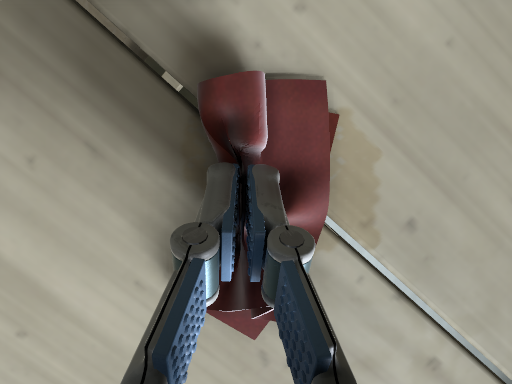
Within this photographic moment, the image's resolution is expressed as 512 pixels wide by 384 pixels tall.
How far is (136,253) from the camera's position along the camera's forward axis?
0.516ft

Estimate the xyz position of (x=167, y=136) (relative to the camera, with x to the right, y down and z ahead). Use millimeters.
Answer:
(-40, -25, 149)

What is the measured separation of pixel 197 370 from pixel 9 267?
0.103 metres

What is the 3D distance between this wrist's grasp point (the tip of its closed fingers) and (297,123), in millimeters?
45

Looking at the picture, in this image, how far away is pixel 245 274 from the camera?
13.8cm

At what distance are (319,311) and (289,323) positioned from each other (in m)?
0.012

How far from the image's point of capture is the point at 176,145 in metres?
0.150

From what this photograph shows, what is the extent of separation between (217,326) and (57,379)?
0.085 metres

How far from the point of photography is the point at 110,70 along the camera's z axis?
0.468 ft

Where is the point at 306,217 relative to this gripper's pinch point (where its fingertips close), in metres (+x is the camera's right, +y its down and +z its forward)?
(0.029, 0.006, 0.015)

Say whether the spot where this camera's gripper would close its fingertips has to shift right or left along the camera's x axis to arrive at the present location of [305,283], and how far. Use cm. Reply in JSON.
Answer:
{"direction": "right", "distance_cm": 1.9}

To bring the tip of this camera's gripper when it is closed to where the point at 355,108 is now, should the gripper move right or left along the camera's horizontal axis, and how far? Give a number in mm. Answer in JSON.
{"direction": "right", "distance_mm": 51}

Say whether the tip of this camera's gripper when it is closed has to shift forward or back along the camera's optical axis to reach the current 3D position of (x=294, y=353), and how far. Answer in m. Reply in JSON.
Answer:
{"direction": "back", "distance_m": 0.048}

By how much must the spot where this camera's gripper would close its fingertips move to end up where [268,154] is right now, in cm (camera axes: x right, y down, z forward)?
(1.1, -2.3, 1.4)

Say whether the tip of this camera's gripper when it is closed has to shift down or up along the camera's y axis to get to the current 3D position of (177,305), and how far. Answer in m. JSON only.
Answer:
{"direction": "down", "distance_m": 0.022}

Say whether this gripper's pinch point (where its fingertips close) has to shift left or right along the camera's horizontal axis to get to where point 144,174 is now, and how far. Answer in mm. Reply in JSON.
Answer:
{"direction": "left", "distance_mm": 45}

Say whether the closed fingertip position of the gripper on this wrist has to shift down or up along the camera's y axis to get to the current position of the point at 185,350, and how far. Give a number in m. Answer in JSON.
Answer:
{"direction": "down", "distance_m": 0.035}

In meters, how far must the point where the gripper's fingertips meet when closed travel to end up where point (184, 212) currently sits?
0.034

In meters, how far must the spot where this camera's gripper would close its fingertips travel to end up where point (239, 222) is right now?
0.011

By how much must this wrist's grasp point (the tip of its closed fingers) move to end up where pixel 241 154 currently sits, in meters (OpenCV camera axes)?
(-0.001, -0.022, 0.005)
